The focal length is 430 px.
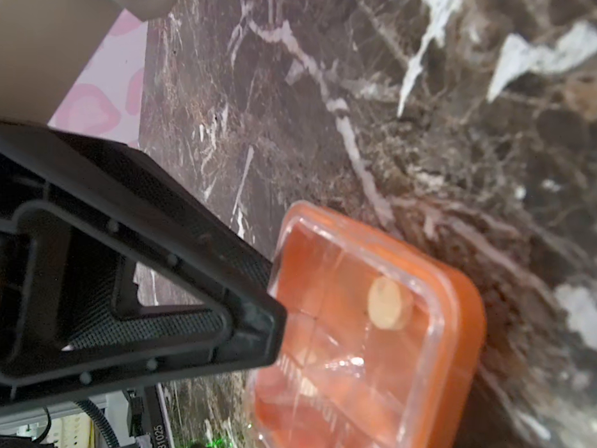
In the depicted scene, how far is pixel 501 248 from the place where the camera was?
0.084 m

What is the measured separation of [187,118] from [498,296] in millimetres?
240

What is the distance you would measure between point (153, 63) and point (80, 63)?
0.270 metres

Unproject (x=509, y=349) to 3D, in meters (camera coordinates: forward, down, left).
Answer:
(0.083, 0.023, -0.042)

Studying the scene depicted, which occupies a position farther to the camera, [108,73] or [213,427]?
[108,73]

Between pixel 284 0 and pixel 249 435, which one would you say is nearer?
pixel 284 0

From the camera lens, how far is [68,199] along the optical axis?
0.103m

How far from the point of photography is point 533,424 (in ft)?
0.257

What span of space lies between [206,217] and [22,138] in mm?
52

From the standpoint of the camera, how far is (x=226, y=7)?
0.218 meters

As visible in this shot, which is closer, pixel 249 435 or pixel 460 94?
pixel 460 94

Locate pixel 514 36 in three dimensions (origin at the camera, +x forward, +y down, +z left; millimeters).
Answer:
(81, -34, -42)

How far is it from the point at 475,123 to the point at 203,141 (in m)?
0.192

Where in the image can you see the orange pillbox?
[367, 368]

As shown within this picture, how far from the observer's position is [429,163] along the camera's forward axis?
0.100 metres

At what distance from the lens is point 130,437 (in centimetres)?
37.8

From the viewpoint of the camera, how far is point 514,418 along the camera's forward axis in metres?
0.082

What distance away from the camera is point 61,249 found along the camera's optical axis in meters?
0.113
